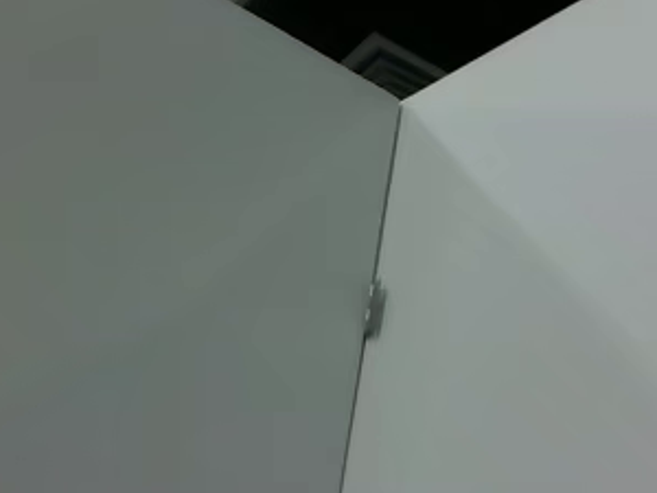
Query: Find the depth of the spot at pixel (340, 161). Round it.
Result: 0.99 m
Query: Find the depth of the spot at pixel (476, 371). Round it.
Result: 0.85 m
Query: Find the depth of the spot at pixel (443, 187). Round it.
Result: 0.96 m
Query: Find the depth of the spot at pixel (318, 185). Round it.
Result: 0.97 m
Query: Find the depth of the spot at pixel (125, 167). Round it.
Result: 0.89 m
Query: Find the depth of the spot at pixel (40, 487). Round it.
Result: 0.79 m
